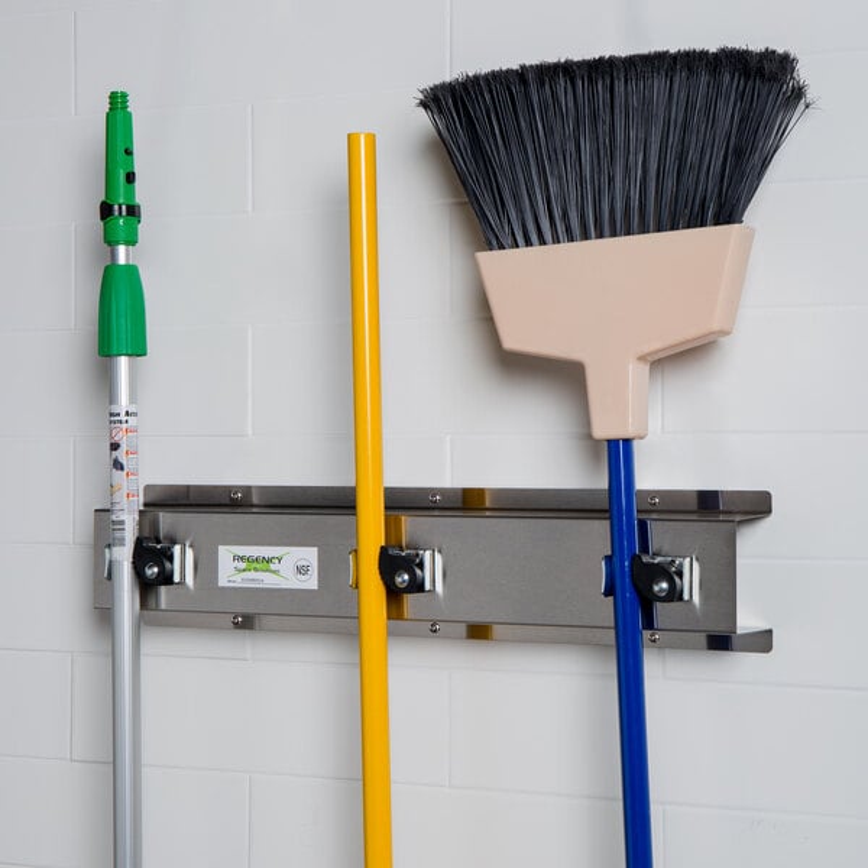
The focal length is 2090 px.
From this vantage point, how far off is the white sticker label at (123, 472) in meters?
Answer: approx. 1.95 m
what is distance between the beige plastic broom head at (618, 308) and the green mop handle grip at (119, 239)
Give it in meters.
Answer: approx. 0.49 m
how far is the black broom bristle at (615, 141) from the white sticker label at (123, 472) in real life
Give it in meters.
Answer: approx. 0.56 m
So how far away from us is the stainless steel mop rack at (459, 549) in this picture in meters?
Answer: approx. 1.89 m
How far away from the viewer does the black broom bristle at (615, 141) sit in meters?
Answer: approx. 1.75 m
Let me know the depth of the green mop handle grip at (119, 239). Give it in meters.
Answer: approx. 1.95 m
Please determine how far apart the stainless steel mop rack at (459, 549) and the surface at (347, 647) are. Give it in meters.
Answer: approx. 0.16 m
how far between the surface at (394, 274) and the surface at (770, 91)
Give it in meters.
Answer: approx. 0.41 m
